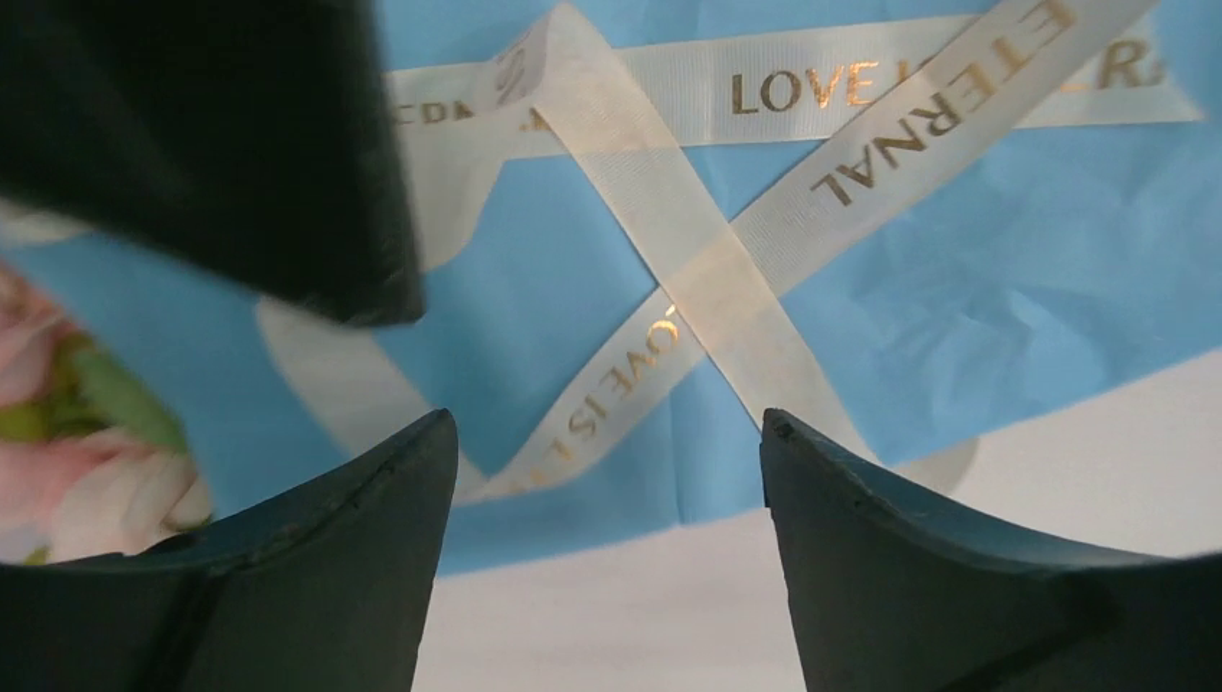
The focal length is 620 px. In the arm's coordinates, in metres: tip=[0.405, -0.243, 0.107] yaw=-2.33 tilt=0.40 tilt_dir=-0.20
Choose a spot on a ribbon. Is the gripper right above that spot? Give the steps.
Ribbon: at (865, 94)
Going straight down, the gripper lands at: (632, 354)
Offset right in the picture ≈ 0.052 m
Offset up in the picture ≈ 0.067 m
Picture right, in the arm's axes = (cos(yaw), sin(yaw)) = (cos(-2.33), sin(-2.33)) = (-0.688, -0.725)
Picture up, in the arm's axes = (-sin(yaw), cos(yaw)) = (0.725, -0.688)
Move = offset right · picture right + offset up · picture up = 0.052 · (-0.688, -0.725) + 0.067 · (0.725, -0.688) = (0.013, -0.084) m
Target = tip + move = (0.405, -0.243) + (0.013, -0.084) = (0.418, -0.327) m
Distance to move = √(0.013² + (-0.084)²) = 0.085 m
Lined up (within 0.02 m)? 0.085 ≥ 0.02, so no
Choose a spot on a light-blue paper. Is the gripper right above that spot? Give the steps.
Light-blue paper: at (1009, 260)
Going straight down, the gripper lands at: (632, 354)
Offset right in the picture ≈ 0.095 m
Offset up in the picture ≈ 0.029 m
Picture right, in the arm's axes = (cos(yaw), sin(yaw)) = (cos(-2.33), sin(-2.33)) = (-0.688, -0.725)
Picture up, in the arm's axes = (-sin(yaw), cos(yaw)) = (0.725, -0.688)
Move = offset right · picture right + offset up · picture up = 0.095 · (-0.688, -0.725) + 0.029 · (0.725, -0.688) = (-0.044, -0.089) m
Target = tip + move = (0.405, -0.243) + (-0.044, -0.089) = (0.361, -0.332) m
Distance to move = √((-0.044)² + (-0.089)²) = 0.099 m
Lined up (within 0.02 m)? 0.099 ≥ 0.02, so no
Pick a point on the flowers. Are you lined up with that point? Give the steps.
Flowers: at (58, 433)
Going straight down, the gripper lands at: (632, 354)
Offset right in the picture ≈ -0.179 m
Offset up in the picture ≈ -0.031 m
Picture right, in the arm's axes = (cos(yaw), sin(yaw)) = (cos(-2.33), sin(-2.33)) = (-0.688, -0.725)
Picture up, in the arm's axes = (-sin(yaw), cos(yaw)) = (0.725, -0.688)
Move = offset right · picture right + offset up · picture up = -0.179 · (-0.688, -0.725) + (-0.031) · (0.725, -0.688) = (0.101, 0.151) m
Target = tip + move = (0.405, -0.243) + (0.101, 0.151) = (0.506, -0.092) m
Distance to move = √(0.101² + 0.151²) = 0.182 m
Lined up (within 0.02 m)? 0.182 ≥ 0.02, so no
